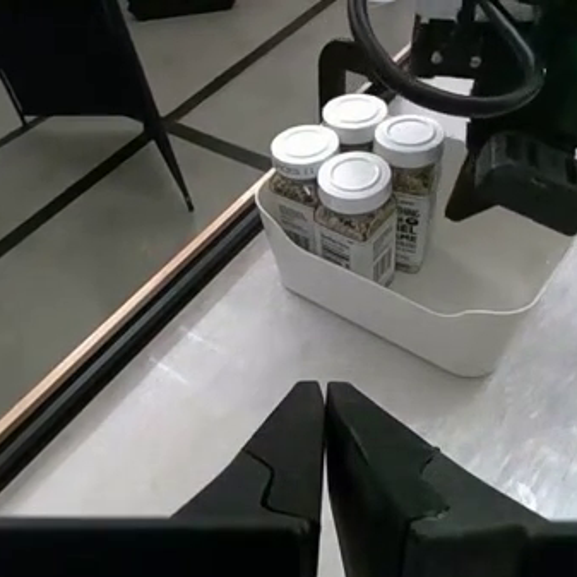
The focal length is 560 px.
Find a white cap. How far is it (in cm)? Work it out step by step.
Position in the image: (353, 177)
Edges: (319, 184), (389, 184)
Size in the image = 389 - 319 = 70 px
Actual size ≈ 4.1 cm
Depth = focal length × actual size / size in the image = 560 × 4.1 / 70 = 32.8 cm
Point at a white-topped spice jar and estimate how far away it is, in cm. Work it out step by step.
Position in the image: (358, 213)
Edges: (354, 272), (358, 153)
Size in the image = √((358 - 354)² + (272 - 153)²) = 119 px
Actual size ≈ 7.4 cm
Depth = focal length × actual size / size in the image = 560 × 7.4 / 119 = 34.8 cm
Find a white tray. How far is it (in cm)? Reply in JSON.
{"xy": [514, 255], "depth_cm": 41.1}
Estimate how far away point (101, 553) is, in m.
0.033
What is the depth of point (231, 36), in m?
2.564
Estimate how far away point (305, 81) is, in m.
2.246
